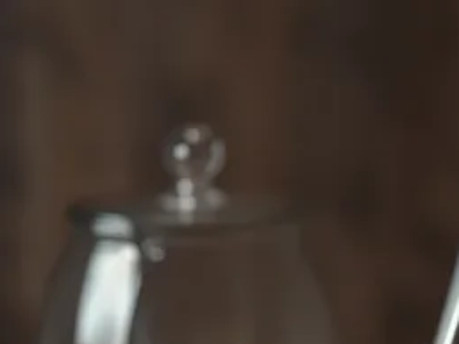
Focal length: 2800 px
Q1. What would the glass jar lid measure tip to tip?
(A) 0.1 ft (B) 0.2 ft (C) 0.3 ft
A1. (C) 0.3 ft

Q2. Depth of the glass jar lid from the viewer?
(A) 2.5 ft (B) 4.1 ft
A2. (B) 4.1 ft

